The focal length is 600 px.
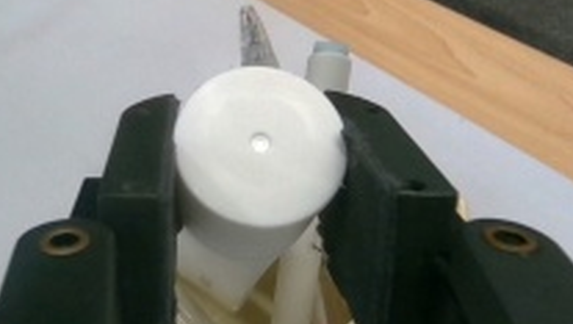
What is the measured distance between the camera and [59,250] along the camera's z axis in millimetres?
67

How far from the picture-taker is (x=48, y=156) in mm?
312

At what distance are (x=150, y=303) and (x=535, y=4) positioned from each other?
1531 mm

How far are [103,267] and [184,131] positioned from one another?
3.3 cm

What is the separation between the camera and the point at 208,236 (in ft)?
0.321

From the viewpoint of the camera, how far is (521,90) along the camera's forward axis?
374 millimetres

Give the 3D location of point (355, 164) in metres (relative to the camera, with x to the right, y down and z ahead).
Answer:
(0.010, 0.000, 0.091)

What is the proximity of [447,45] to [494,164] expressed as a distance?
0.116m

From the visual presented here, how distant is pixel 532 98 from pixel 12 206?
0.297 metres

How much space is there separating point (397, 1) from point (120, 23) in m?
0.194

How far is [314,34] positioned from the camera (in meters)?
0.385

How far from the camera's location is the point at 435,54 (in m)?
0.395

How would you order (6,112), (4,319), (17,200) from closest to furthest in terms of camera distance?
(4,319) < (17,200) < (6,112)

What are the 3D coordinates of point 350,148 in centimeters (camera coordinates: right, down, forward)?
(0.9, -0.2, 9.5)

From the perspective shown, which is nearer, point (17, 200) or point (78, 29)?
point (17, 200)

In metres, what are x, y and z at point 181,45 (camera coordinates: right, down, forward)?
(-0.067, -0.074, 0.371)

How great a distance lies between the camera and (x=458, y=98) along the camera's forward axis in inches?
14.56

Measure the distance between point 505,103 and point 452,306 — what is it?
1.023 ft

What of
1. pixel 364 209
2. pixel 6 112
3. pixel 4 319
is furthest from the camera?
pixel 6 112

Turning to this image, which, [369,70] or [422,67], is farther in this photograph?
[422,67]

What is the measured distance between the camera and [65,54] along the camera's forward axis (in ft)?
1.198

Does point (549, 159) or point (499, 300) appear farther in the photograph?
point (549, 159)

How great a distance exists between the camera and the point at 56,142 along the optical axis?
31.9 cm
